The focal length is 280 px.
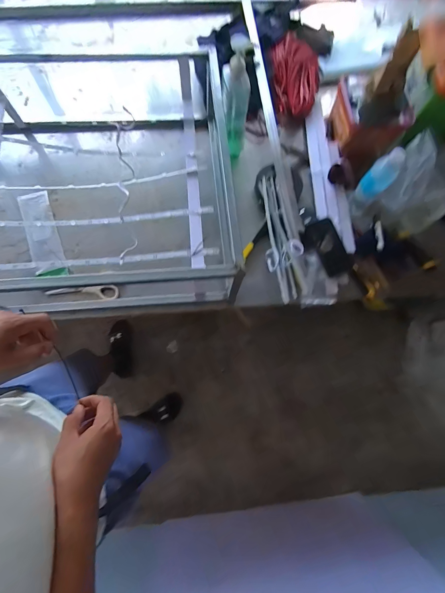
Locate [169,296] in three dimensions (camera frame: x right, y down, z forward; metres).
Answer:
(-0.136, 0.001, 0.717)

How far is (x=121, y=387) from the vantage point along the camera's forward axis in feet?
4.21

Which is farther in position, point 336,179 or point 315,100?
point 315,100

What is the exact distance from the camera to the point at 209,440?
1275 mm

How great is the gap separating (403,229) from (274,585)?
1.15 meters

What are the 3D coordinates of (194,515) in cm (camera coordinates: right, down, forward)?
(-11.9, 93.0, 118.5)

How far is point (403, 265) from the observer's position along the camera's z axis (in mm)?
777

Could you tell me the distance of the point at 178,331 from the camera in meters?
1.41

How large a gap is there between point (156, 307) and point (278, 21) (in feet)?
3.52

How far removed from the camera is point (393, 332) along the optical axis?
137.8 centimetres

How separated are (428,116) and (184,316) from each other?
3.851 feet

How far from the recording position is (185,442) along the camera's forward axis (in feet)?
4.16

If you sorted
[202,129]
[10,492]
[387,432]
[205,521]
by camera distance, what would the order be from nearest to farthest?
[10,492], [202,129], [205,521], [387,432]

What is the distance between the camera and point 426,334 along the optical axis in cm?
146.3

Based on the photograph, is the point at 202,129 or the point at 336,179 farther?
the point at 202,129

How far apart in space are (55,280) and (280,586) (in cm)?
109.8

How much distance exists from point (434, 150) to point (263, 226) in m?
0.54

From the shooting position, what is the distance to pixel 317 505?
1164mm

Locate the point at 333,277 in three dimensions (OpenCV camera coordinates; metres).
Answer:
(0.299, -0.052, 0.751)

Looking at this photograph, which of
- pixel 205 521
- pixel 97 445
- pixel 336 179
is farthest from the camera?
pixel 205 521

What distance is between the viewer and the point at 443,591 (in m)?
0.84

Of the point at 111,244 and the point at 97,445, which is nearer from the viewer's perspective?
the point at 97,445

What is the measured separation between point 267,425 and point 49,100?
148.2 cm
